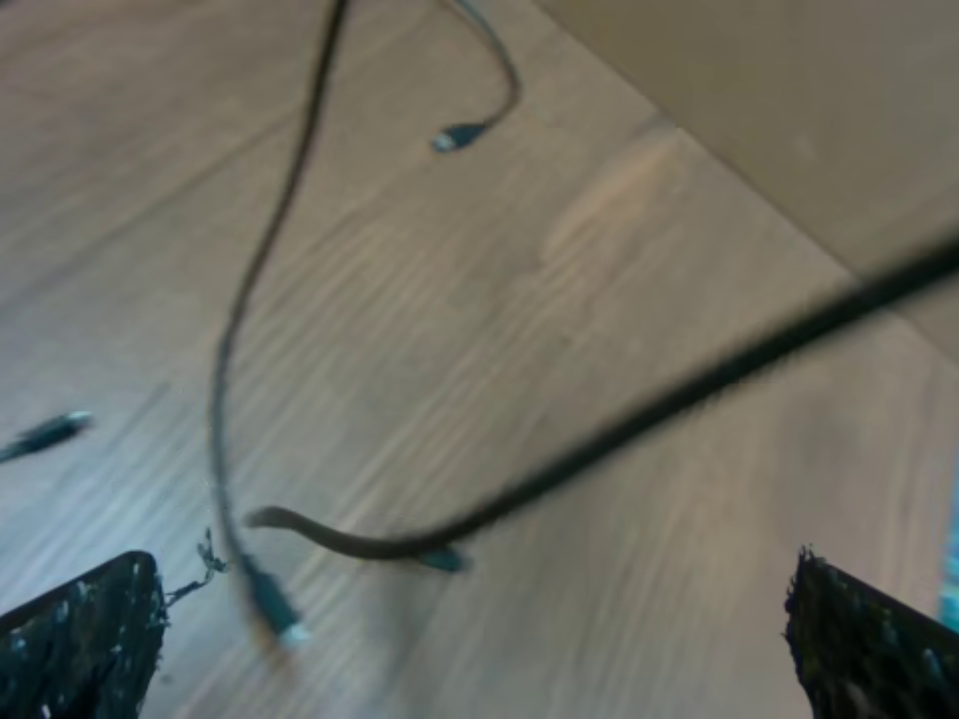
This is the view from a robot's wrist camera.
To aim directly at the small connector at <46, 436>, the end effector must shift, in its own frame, down.
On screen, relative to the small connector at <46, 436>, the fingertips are lower.
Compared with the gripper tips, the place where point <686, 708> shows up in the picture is lower.
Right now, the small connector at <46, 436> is 12.6 inches from the gripper tips.
